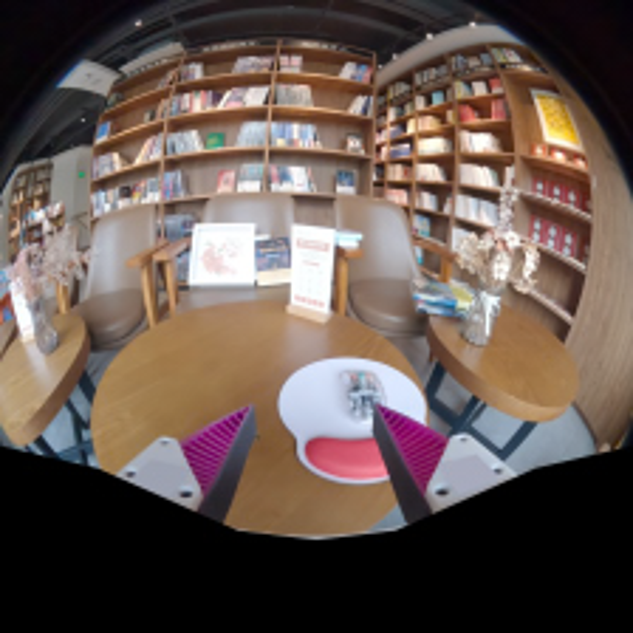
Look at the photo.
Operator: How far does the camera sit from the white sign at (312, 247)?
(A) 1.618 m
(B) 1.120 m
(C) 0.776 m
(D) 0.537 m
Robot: (D)
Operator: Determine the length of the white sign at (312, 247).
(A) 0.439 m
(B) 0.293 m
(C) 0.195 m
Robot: (C)
